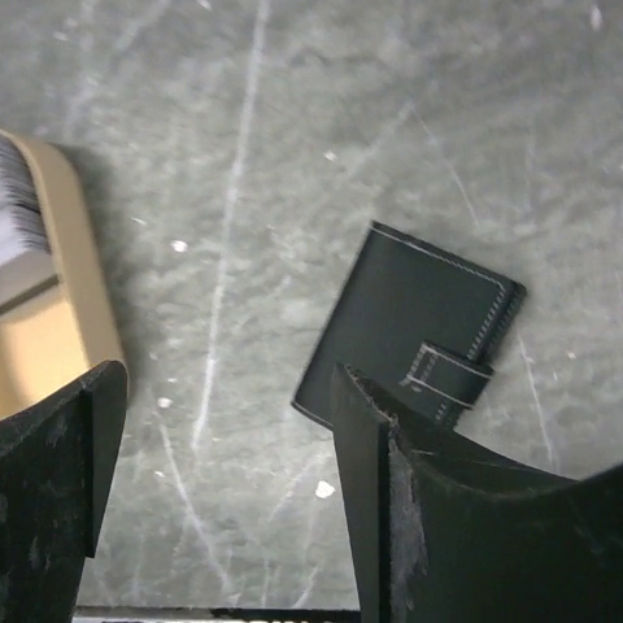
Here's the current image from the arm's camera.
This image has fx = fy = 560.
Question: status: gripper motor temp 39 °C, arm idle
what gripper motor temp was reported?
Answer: The gripper motor was reported at 39 °C.

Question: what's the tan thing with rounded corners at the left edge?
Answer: an open box or tray

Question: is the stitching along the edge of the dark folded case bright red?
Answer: no, it's whitish

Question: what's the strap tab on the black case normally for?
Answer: It holds the case closed.

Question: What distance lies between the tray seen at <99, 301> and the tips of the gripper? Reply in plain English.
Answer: Close to 19.3 cm.

